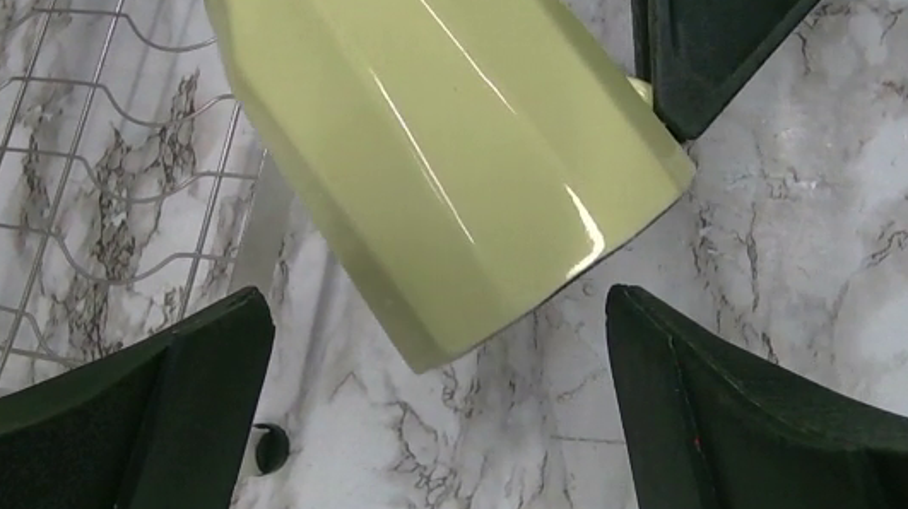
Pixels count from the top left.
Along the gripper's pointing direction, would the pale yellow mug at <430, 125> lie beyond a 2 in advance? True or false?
False
